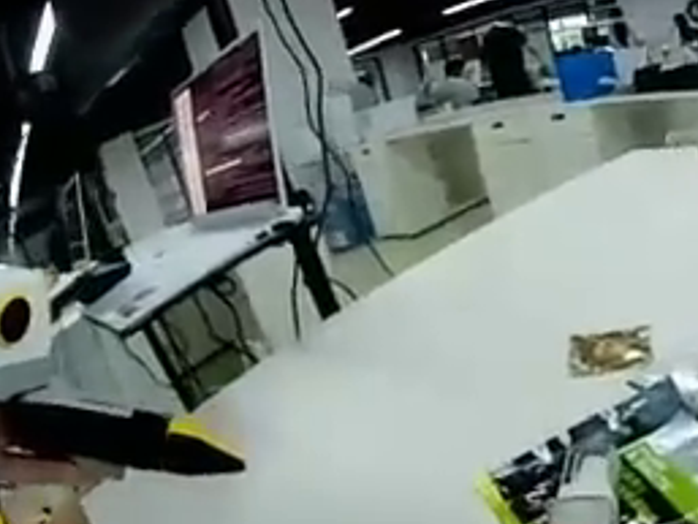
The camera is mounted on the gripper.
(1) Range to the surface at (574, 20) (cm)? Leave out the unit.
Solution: 525
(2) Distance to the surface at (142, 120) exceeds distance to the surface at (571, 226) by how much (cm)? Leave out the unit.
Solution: 467
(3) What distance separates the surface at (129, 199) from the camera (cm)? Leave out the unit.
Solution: 538
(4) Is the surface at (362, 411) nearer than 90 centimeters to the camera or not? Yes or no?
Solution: yes
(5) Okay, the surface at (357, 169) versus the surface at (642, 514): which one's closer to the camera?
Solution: surface at (642, 514)
